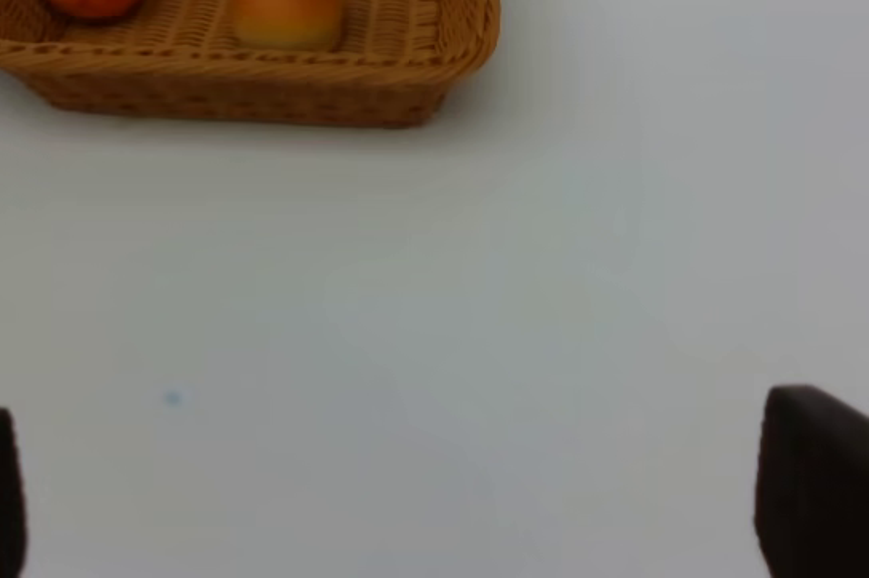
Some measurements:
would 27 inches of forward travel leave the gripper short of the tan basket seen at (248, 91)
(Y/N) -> N
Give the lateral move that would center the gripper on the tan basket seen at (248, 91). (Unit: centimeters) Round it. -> left: 6 centimeters
